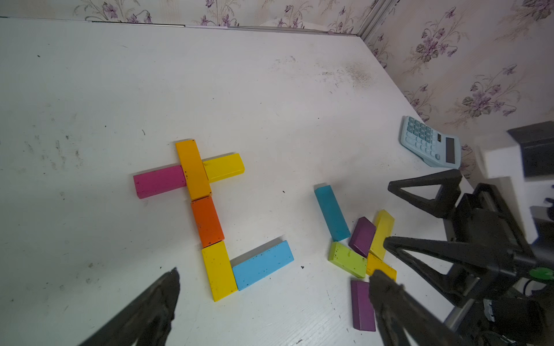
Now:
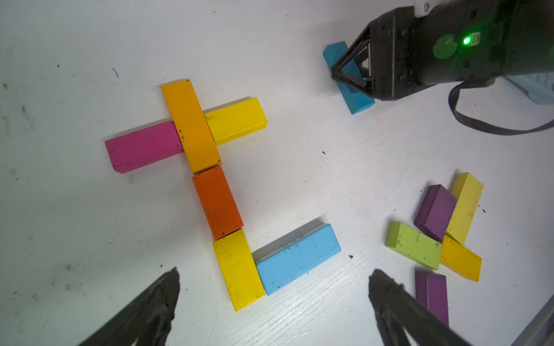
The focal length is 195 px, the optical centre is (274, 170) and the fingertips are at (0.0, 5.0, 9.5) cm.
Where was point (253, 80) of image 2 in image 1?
[237, 142]
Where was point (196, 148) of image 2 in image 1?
[195, 184]
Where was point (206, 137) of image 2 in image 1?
[203, 177]
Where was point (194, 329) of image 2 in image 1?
[181, 319]
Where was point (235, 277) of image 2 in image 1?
[216, 275]
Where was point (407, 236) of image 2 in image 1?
[342, 252]
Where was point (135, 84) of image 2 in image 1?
[156, 140]
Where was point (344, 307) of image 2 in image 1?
[297, 306]
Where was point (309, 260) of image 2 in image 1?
[270, 265]
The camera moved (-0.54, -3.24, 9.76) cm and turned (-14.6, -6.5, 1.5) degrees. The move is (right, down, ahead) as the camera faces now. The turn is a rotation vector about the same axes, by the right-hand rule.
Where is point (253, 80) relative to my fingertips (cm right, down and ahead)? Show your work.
Match in image 1: (237, 142)
Lens distortion: small, but non-square pixels can throw off triangulation
Depth by eye ~ 23.5 cm
Right of the camera ~ -2.5 cm
Down from the camera ~ -10.2 cm
From the fingertips = (right, down, depth) - fingertips = (-2.5, -10.2, 23.5) - (0.0, 5.0, 9.5) = (-2.5, -15.2, 14.0) cm
Would closing now pinch that exact spot? no
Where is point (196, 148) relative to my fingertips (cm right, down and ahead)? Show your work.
Match in image 1: (195, 184)
Lens distortion: small
With the camera's turn undone = (195, 184) rotated by (14.6, 6.5, -1.5) degrees = (219, 136)
Shift in x = 219 - 196 = 23 px
Pixels from centre = 219 - 274 = -55 px
Depth = (focal length * move right - pixels from centre * move ahead) / shift = (195 * (-0.54) - (-55) * 9.76) / 23 = (-105.3 - (-536.8)) / 23 = 431.5 / 23 = 18.8 cm
Right of the camera = (x - centre x) * depth / focal length = (196 - 274) * 18.8 / 195 = -7.5 cm
Down from the camera = (y - centre y) * depth / focal length = (148 - 170) * 18.8 / 195 = -2.1 cm
From the fingertips = (right, down, depth) - fingertips = (-7.5, -2.1, 18.8) - (0.0, 5.0, 9.5) = (-7.5, -7.1, 9.3) cm
Would closing now pinch that exact spot? no
